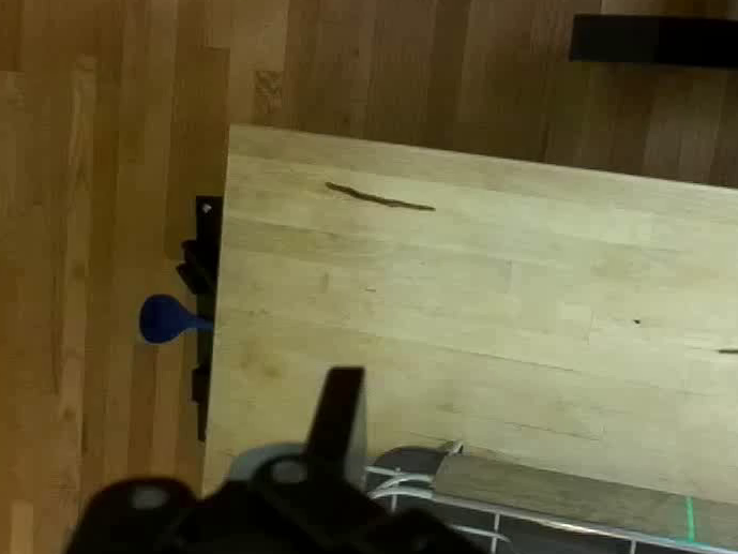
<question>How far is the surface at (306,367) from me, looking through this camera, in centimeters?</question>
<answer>60.5 cm</answer>
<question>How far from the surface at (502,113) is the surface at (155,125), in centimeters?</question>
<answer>70.2 cm</answer>
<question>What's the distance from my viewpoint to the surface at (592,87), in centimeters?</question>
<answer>130.7 cm</answer>
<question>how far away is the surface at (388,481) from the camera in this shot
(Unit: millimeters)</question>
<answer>531 mm</answer>
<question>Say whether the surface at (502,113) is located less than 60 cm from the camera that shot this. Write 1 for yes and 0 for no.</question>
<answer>0</answer>
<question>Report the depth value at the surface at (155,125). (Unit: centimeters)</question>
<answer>161.7 cm</answer>
